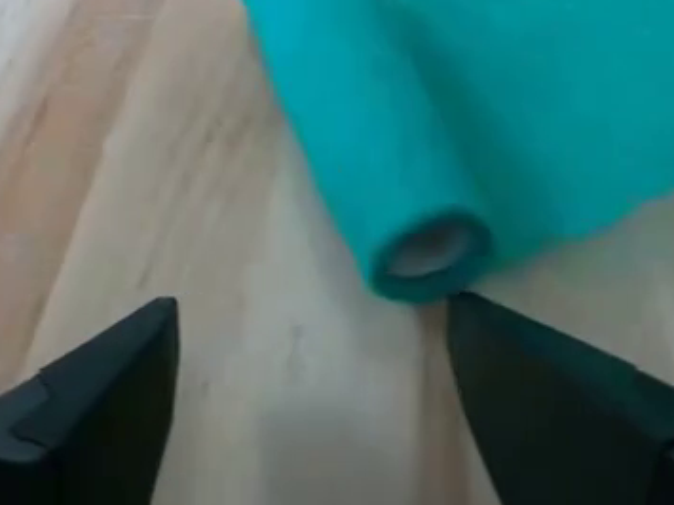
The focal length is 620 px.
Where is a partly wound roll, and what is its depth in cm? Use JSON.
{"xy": [392, 175], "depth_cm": 10.8}
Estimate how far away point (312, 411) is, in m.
0.117
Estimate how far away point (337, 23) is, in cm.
12.6
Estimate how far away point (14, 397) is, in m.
0.068
